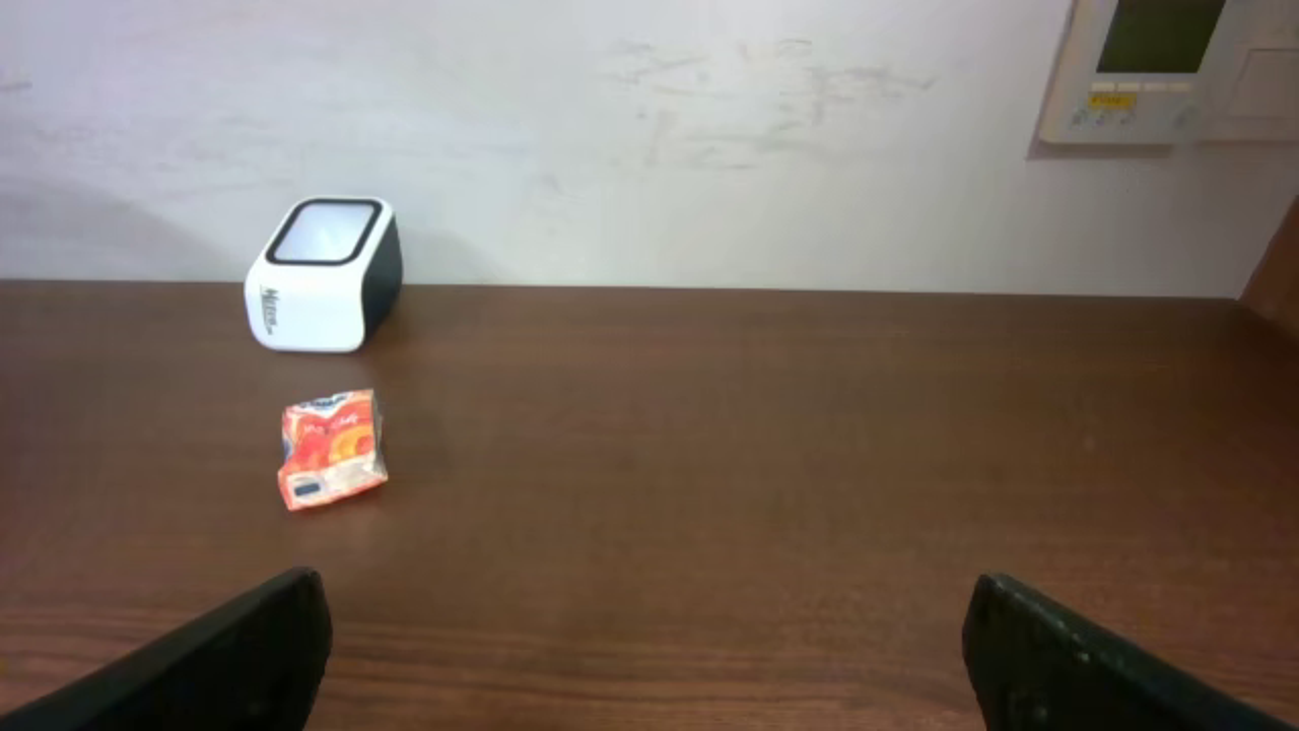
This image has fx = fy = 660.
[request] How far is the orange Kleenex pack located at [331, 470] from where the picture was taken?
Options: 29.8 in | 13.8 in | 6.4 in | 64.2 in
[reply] 13.8 in
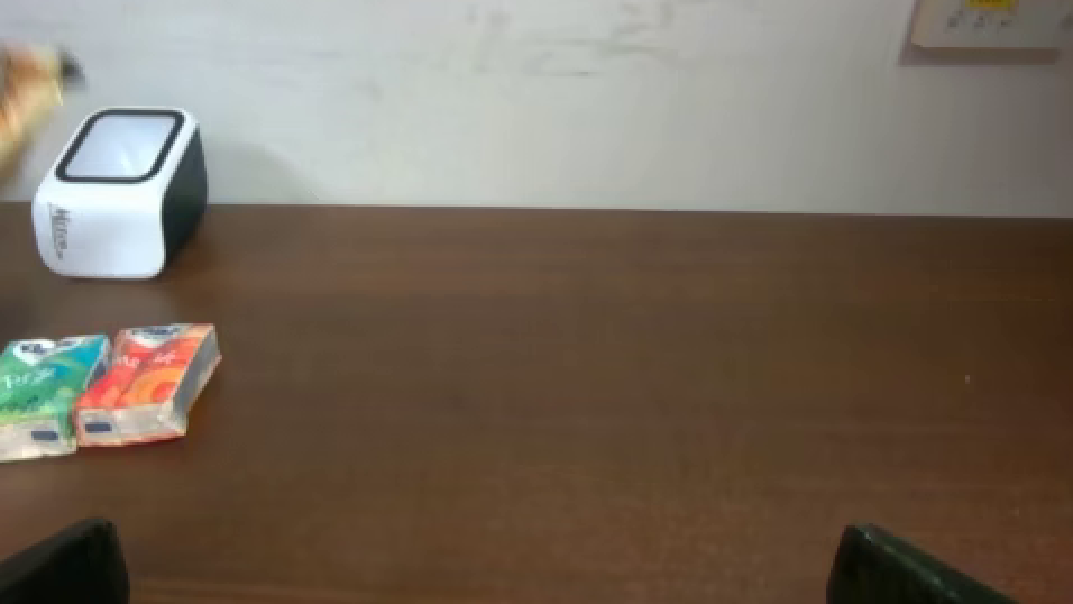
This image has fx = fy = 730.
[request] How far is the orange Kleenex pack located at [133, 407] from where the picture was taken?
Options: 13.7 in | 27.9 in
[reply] 13.7 in
